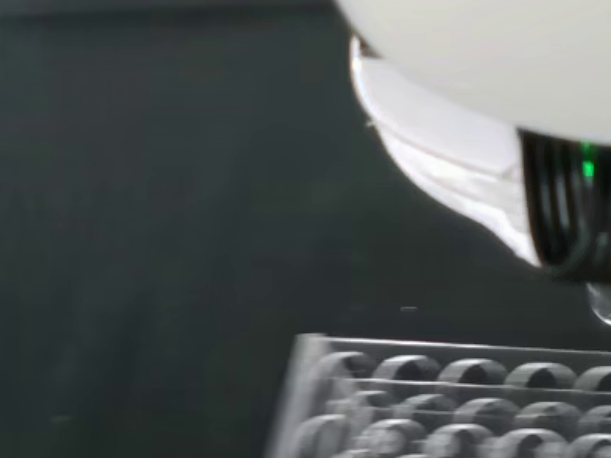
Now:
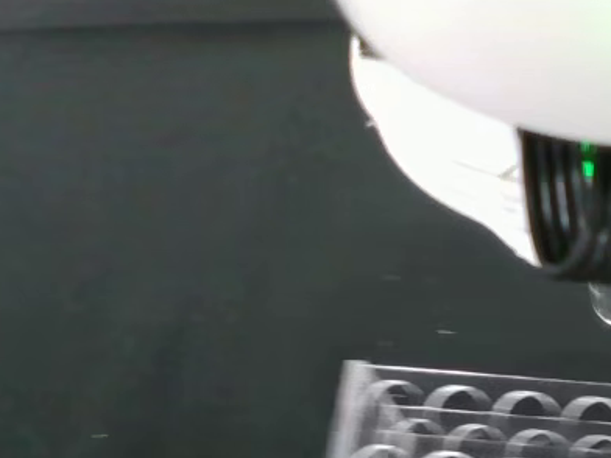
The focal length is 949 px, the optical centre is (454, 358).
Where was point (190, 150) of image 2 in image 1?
[150, 134]
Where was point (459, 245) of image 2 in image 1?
[415, 222]
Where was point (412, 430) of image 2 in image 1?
[371, 404]
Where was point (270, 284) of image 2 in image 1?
[230, 265]
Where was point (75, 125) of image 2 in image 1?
[35, 113]
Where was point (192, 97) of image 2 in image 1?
[151, 82]
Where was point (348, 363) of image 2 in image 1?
[301, 337]
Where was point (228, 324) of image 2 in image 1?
[189, 306]
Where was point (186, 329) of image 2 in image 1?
[147, 311]
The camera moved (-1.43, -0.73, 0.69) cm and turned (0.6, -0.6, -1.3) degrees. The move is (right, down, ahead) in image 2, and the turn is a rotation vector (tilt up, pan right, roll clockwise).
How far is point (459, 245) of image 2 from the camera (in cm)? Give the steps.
In image 1: (415, 222)
Lens distortion: small
Corrected for the turn = (415, 222) rotated by (-0.6, 0.6, 1.3) degrees = (428, 231)
Disparity in x = 428 - 459 = -31 px
Pixels from centre = 428 - 454 = -26 px
Depth = (focal length × move right - pixels from centre × move ahead) / disparity = (949 × (-1.43) - (-26) × 0.69) / (-31) = (-1357.07 - (-17.94)) / (-31) = -1339.13 / (-31) = 43.2 cm
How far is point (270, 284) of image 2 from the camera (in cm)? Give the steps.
In image 1: (230, 265)
Lens distortion: small
Corrected for the turn = (230, 265) rotated by (-0.6, 0.6, 1.3) degrees = (243, 270)
Disparity in x = 243 - 270 = -27 px
Pixels from centre = 243 - 454 = -211 px
Depth = (focal length × move right - pixels from centre × move ahead) / disparity = (949 × (-1.43) - (-211) × 0.69) / (-27) = (-1357.07 - (-145.59)) / (-27) = -1211.48 / (-27) = 44.9 cm
